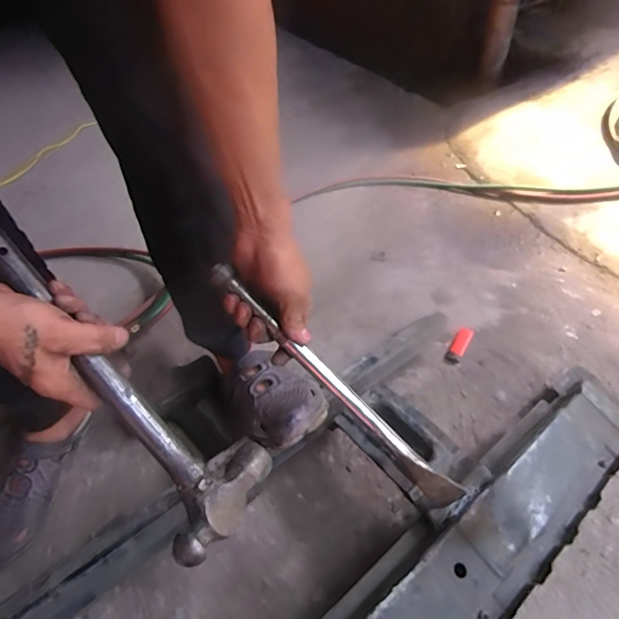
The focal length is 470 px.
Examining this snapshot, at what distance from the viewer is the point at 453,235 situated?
40.91 inches

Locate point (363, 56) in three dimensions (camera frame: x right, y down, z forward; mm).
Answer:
(257, -1203, 2165)

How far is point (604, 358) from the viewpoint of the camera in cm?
79.0

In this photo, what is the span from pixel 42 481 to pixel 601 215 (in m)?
1.14

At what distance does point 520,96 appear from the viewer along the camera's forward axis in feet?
4.51

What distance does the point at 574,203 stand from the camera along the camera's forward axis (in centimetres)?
104.2

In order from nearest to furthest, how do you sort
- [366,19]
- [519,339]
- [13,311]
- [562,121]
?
[13,311] < [519,339] < [562,121] < [366,19]

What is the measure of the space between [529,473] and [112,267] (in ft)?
2.83

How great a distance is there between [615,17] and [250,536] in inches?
68.24

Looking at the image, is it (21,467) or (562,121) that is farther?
(562,121)

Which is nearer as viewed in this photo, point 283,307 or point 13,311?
point 13,311

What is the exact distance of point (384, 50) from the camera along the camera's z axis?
2.08 meters

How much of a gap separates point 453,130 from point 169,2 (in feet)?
3.73

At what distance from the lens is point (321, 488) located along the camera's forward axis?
0.68 m

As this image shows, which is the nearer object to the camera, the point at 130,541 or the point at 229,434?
the point at 130,541

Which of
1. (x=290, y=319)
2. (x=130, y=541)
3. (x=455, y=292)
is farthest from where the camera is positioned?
(x=455, y=292)

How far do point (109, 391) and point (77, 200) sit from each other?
1192mm

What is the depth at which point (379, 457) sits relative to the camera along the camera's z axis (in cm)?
59.0

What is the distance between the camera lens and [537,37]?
4.736 feet

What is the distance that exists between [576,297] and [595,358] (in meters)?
0.15

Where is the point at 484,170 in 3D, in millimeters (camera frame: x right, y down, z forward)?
(449, -358, 1186)

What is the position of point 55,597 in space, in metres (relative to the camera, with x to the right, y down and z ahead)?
(-0.273, 0.308, 0.516)

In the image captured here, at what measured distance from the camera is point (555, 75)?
132.4 cm
